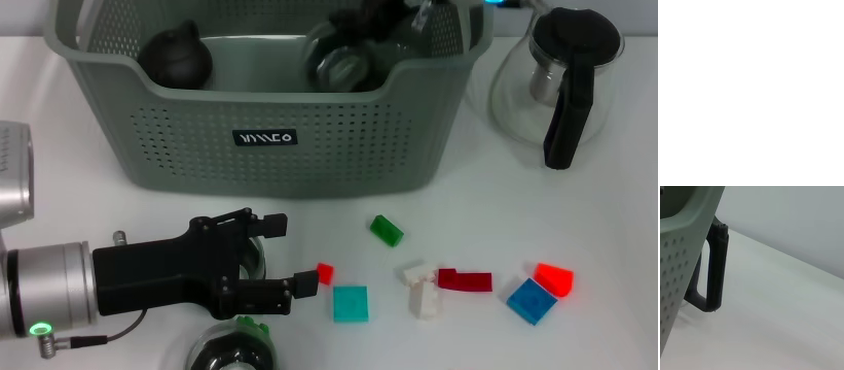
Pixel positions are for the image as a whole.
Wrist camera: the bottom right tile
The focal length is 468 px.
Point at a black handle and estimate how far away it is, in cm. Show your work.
Pixel: (714, 272)
Edge pixels: (699, 309), (728, 231)
Apparent size = √((728 - 699)² + (309 - 231)²) = 83 px
True size ≈ 8.5 cm
Depth = focal length · true size / apparent size = 468 · 8.5 / 83 = 47.9 cm
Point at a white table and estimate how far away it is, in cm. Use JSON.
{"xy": [835, 331], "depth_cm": 59.9}
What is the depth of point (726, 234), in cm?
47.0
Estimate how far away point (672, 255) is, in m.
0.277
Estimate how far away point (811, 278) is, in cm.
77.5
